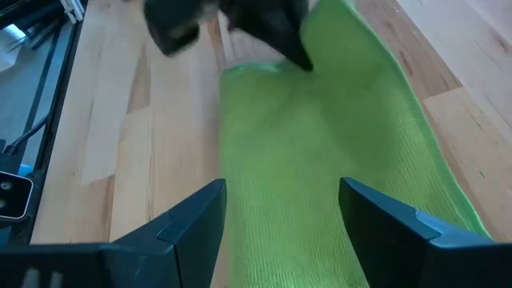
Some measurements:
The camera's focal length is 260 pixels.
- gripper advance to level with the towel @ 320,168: 78 mm
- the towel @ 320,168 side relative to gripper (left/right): right
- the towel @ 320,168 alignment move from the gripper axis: right: 34 mm; down: 28 mm
